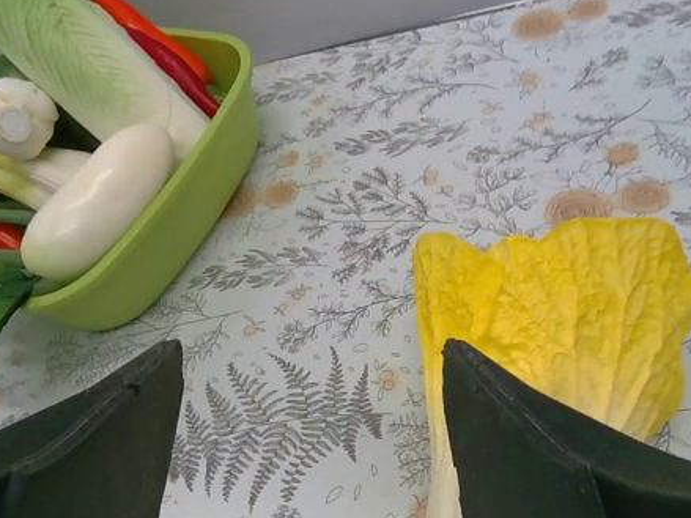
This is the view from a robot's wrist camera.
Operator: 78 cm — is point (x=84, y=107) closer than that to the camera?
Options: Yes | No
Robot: Yes
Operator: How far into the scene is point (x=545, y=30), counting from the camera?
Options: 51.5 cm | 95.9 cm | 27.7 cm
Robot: 51.5 cm
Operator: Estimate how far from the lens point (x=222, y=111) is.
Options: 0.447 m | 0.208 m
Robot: 0.447 m
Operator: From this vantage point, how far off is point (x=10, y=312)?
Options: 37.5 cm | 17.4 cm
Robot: 37.5 cm
